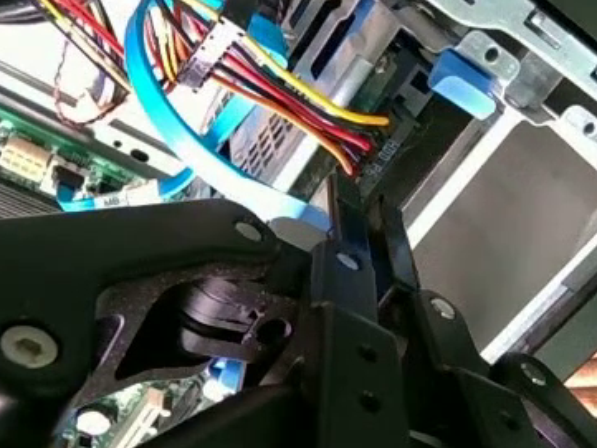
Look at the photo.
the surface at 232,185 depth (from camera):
15.4 cm
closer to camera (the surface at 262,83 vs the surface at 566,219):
the surface at 262,83
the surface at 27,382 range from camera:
6.6 cm
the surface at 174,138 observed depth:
15.4 cm
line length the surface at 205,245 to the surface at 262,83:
6.1 cm
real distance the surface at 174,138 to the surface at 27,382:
9.5 cm
